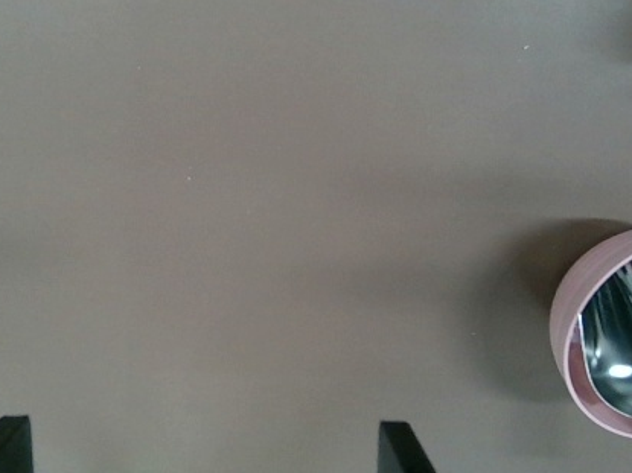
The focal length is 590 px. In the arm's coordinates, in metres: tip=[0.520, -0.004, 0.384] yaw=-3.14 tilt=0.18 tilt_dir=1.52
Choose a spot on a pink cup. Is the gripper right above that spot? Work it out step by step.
Pink cup: at (616, 251)
Going straight down, the gripper lands at: (236, 163)
Gap right in the picture: about 0.315 m
Gap up in the picture: about -0.064 m
Picture right, in the arm's axes = (cos(yaw), sin(yaw)) = (cos(-3.14), sin(-3.14)) = (-1.000, -0.002)
Picture up, in the arm's axes = (-sin(yaw), cos(yaw)) = (0.002, -1.000)
Move = gap right * picture right + gap up * picture up = 0.315 * (-1.000, -0.002) + (-0.064) * (0.002, -1.000) = (-0.315, 0.063) m
Goal = tip + move = (0.520, -0.004) + (-0.315, 0.063) = (0.205, 0.059) m
Length of the move = sqrt((-0.315)^2 + 0.063^2) = 0.321 m
Lined up (within 0.02 m)? 0.321 >= 0.02, so no
